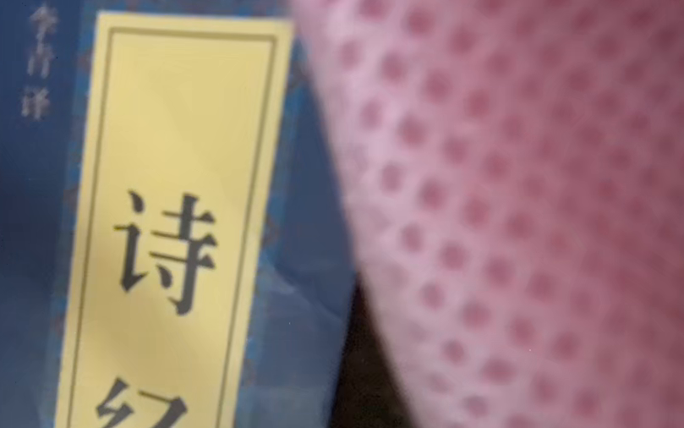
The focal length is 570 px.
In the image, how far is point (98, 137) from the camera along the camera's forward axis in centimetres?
8.1

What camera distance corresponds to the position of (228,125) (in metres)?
0.079

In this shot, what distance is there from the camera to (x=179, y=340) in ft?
0.263

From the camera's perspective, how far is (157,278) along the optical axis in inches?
3.17

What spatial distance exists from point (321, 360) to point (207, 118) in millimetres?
35

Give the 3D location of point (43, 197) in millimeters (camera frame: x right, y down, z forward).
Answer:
(-47, -3, 83)

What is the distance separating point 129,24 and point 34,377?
55mm

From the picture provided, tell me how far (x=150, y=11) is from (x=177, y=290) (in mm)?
38

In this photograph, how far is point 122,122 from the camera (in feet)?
0.264

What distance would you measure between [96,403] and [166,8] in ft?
0.186

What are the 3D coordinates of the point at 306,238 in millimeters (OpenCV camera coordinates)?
(-5, 3, 78)

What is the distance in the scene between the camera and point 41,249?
83 mm

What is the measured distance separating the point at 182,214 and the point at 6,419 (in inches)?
1.91

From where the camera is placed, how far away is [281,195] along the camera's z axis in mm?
79

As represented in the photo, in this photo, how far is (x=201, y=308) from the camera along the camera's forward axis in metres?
0.080

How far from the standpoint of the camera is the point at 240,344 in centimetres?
7.9

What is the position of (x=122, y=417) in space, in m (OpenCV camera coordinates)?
(-0.034, 0.030, 0.081)

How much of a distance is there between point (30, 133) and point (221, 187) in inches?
1.30
